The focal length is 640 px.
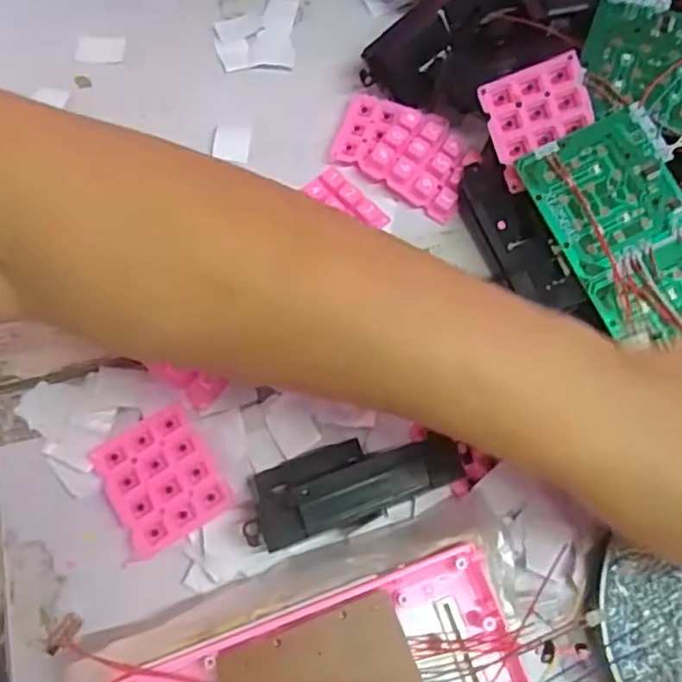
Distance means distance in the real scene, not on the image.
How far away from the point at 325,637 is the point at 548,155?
252mm

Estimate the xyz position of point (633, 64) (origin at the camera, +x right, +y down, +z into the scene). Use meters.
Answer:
(0.155, -0.147, 0.341)

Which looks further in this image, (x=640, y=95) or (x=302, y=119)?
(x=302, y=119)

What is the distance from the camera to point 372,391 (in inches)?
8.67

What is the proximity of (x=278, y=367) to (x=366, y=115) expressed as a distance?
222 millimetres

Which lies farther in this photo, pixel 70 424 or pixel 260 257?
pixel 70 424

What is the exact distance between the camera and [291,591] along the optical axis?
10.60 inches

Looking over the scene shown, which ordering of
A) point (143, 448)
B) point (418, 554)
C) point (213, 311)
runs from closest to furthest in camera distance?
point (213, 311), point (418, 554), point (143, 448)

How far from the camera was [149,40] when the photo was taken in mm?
409

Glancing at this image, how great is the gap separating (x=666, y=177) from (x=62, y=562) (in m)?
0.350

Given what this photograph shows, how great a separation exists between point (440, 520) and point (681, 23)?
28.7cm

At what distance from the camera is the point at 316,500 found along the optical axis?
0.293 metres

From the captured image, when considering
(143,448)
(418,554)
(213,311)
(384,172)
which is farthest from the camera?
(384,172)

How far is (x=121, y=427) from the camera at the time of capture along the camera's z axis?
31.9 cm

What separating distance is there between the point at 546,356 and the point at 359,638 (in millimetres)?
139

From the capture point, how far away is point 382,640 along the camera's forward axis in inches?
10.29

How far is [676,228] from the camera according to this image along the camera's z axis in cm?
31.9

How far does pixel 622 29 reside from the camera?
1.138 ft

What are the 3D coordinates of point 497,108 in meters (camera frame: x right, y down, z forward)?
(0.083, -0.124, 0.342)

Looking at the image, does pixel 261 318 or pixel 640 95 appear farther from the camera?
pixel 640 95

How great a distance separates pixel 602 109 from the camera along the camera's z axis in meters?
0.338

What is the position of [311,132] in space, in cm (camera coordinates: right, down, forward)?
(-1.8, -12.6, 38.8)

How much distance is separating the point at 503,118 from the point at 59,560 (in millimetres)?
314
